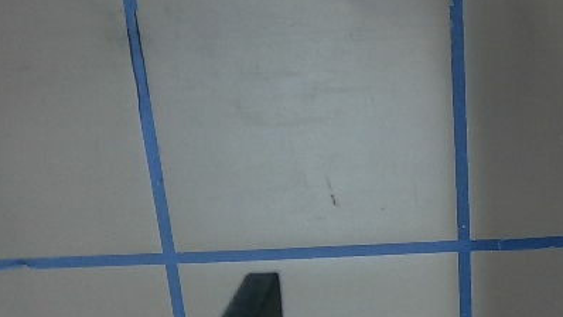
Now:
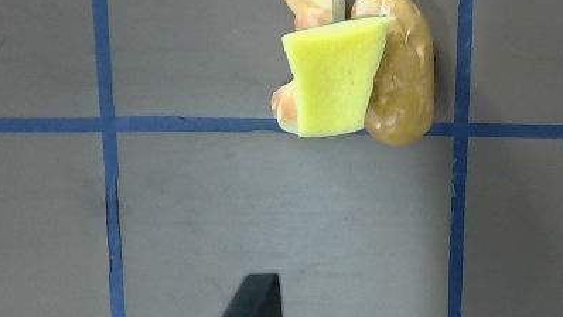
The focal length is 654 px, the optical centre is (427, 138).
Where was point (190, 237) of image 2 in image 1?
[208, 62]
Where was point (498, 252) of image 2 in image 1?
[497, 57]
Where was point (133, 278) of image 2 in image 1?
[160, 104]
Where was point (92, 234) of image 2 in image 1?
[118, 65]
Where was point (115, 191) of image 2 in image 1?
[135, 23]
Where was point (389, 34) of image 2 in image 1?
out of view
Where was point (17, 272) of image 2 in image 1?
[53, 106]
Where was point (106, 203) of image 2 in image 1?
[128, 34]
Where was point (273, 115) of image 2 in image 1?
out of view
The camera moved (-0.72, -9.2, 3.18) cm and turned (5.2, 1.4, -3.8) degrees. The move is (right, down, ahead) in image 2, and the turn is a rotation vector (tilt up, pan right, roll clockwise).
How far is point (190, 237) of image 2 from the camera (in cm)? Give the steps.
Same point in image 1: (208, 62)
Lens distortion: small
With the camera's turn undone = (208, 62) rotated by (-5.2, -1.4, 3.8) degrees = (195, 106)
Shift in y = 106 − 237 = -131 px
Pixels from centre = 106 − 138 = -32 px
Depth = (focal length × move down − pixels from centre × move ahead) ÷ shift = (654 × (-9.2) − (-32) × 3.18) ÷ (-131) = (-6016.8 − (-101.76)) ÷ (-131) = -5915.04 ÷ (-131) = 45.2 cm
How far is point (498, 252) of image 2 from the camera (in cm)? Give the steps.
Same point in image 1: (497, 57)
Lens distortion: small
With the camera's turn undone = (497, 57) rotated by (-5.2, -1.4, 3.8) degrees = (484, 121)
Shift in y = 121 − 252 = -131 px
Pixels from centre = 121 − 138 = -17 px
Depth = (focal length × move down − pixels from centre × move ahead) ÷ shift = (654 × (-9.2) − (-17) × 3.18) ÷ (-131) = (-6016.8 − (-54.06)) ÷ (-131) = -5962.74 ÷ (-131) = 45.5 cm
